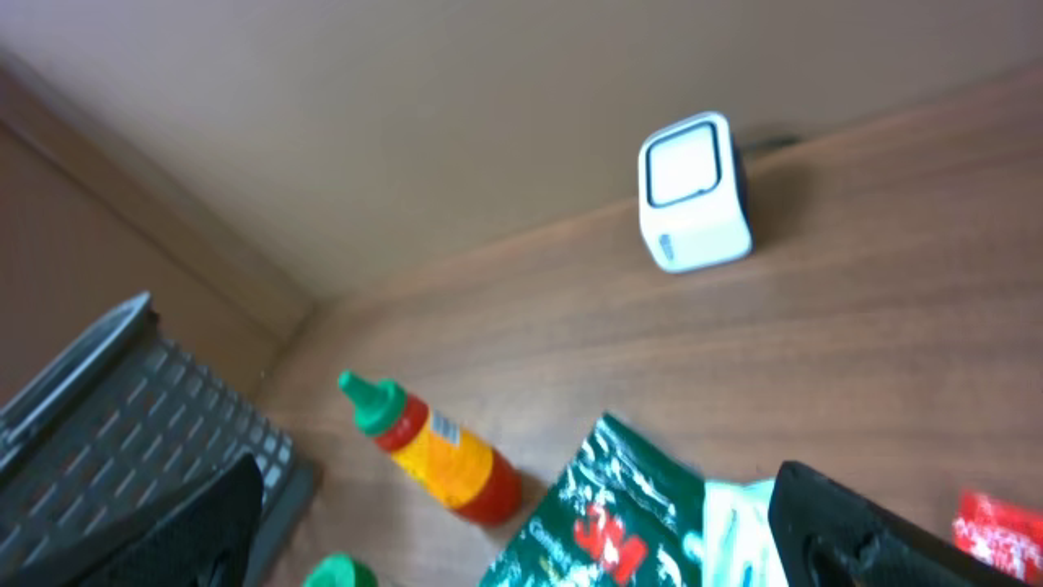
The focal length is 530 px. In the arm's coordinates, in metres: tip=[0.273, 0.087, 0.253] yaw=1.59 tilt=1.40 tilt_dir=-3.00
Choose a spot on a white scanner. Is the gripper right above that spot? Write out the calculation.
White scanner: at (699, 194)
Where the gripper would land: below the picture
Gap right in the picture: about 0.063 m
Gap up in the picture: about 0.377 m
Picture right, in the arm's axes = (cos(yaw), sin(yaw)) = (cos(1.59), sin(1.59)) = (-0.019, 1.000)
Picture up, in the arm's axes = (-sin(yaw), cos(yaw)) = (-1.000, -0.019)
Move = gap right * picture right + gap up * picture up = 0.063 * (-0.019, 1.000) + 0.377 * (-1.000, -0.019) = (-0.378, 0.056) m
Target = tip + move = (0.273, 0.087) + (-0.378, 0.056) = (-0.105, 0.143) m
Distance to move = sqrt((-0.378)^2 + 0.056^2) = 0.382 m
Lined up (within 0.02 m)? 0.382 >= 0.02, so no
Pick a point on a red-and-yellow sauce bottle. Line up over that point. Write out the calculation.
Red-and-yellow sauce bottle: at (432, 452)
Where the gripper would land: below the picture
Gap right in the picture: about -0.184 m
Gap up in the picture: about 0.183 m
Picture right, in the arm's axes = (cos(yaw), sin(yaw)) = (cos(1.59), sin(1.59)) = (-0.019, 1.000)
Picture up, in the arm's axes = (-sin(yaw), cos(yaw)) = (-1.000, -0.019)
Move = gap right * picture right + gap up * picture up = -0.184 * (-0.019, 1.000) + 0.183 * (-1.000, -0.019) = (-0.180, -0.187) m
Target = tip + move = (0.273, 0.087) + (-0.180, -0.187) = (0.093, -0.100) m
Distance to move = sqrt((-0.180)^2 + (-0.187)^2) = 0.260 m
Lined up to begin with (within 0.02 m)? 0.260 >= 0.02, so no
